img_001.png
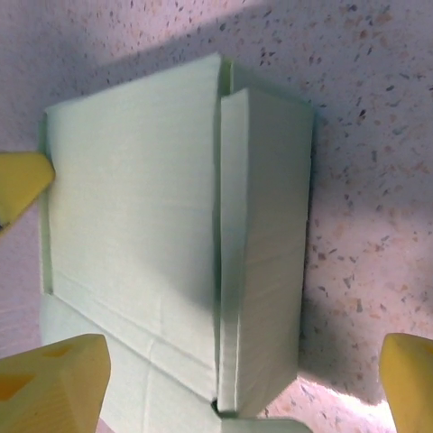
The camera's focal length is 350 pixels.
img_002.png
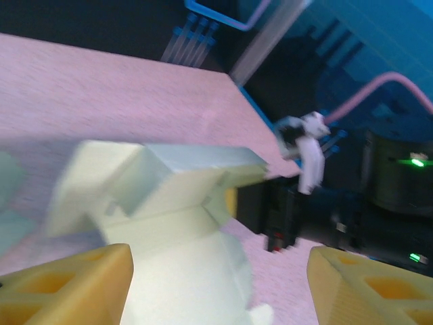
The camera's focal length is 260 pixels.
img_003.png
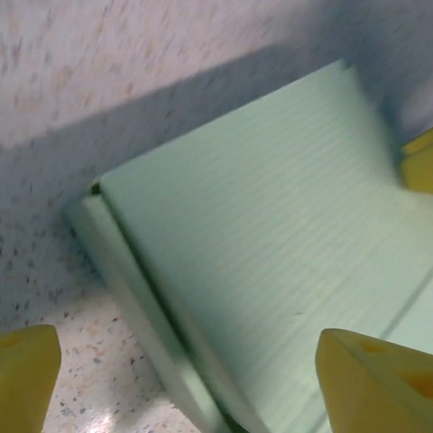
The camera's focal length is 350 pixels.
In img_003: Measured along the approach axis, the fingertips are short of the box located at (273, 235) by forty-two millimetres.
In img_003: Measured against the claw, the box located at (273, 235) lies right.
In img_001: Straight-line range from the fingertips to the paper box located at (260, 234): thirty-two millimetres.
